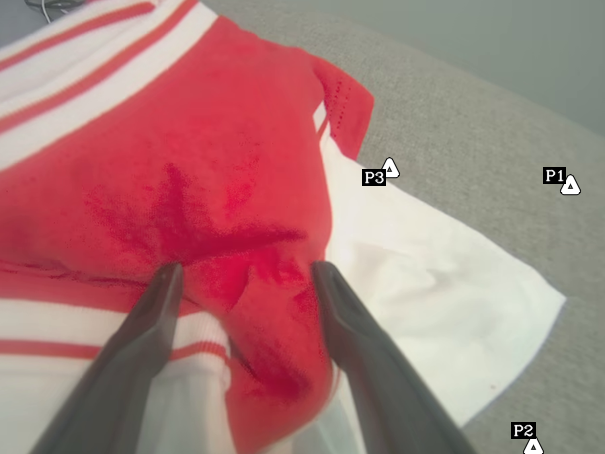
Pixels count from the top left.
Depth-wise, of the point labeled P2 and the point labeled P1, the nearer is the point labeled P2.
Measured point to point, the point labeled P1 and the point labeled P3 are 10.1cm apart.
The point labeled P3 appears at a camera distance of 15.0cm.
